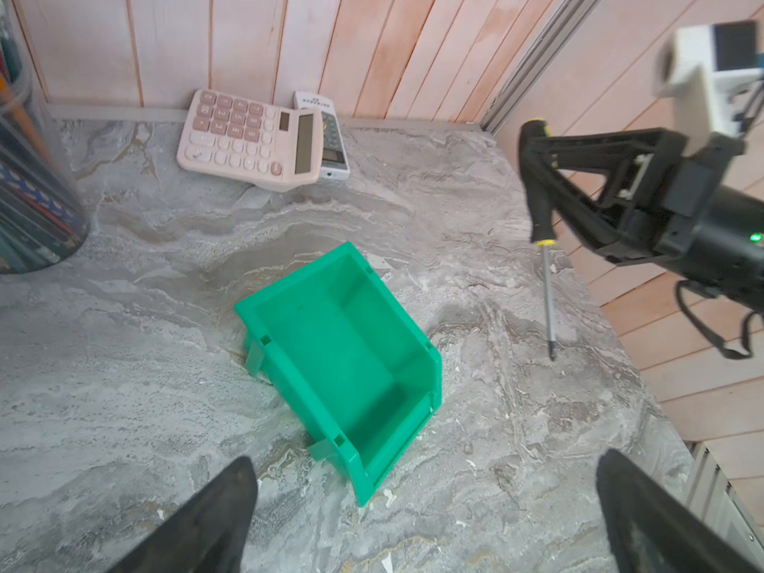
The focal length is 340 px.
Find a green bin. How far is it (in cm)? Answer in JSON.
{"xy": [335, 341], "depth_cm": 35.4}
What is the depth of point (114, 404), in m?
0.252
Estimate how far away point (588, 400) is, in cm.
50.7
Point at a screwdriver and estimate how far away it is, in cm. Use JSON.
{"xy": [533, 130], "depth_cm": 22.6}
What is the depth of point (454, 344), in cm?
43.2
